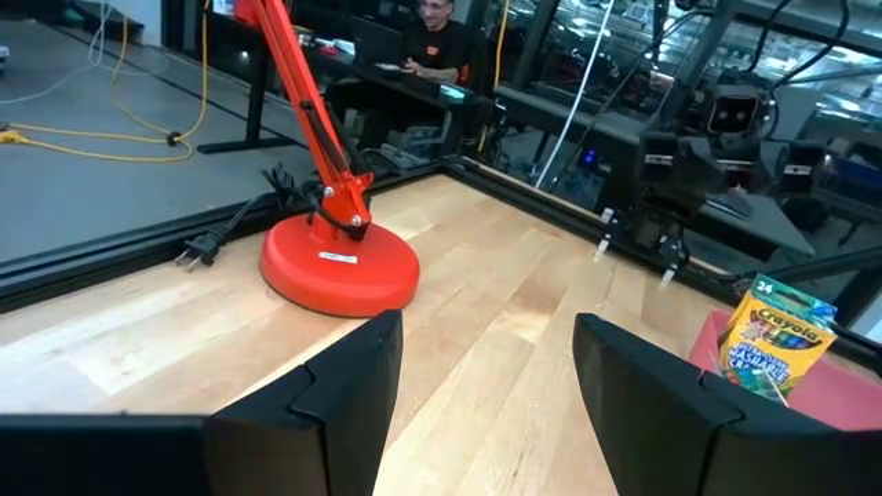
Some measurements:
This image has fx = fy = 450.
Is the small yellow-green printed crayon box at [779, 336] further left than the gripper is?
No.

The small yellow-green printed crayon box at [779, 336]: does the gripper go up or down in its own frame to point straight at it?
Down.

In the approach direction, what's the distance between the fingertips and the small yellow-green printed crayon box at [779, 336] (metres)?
Roughly 0.268 m.

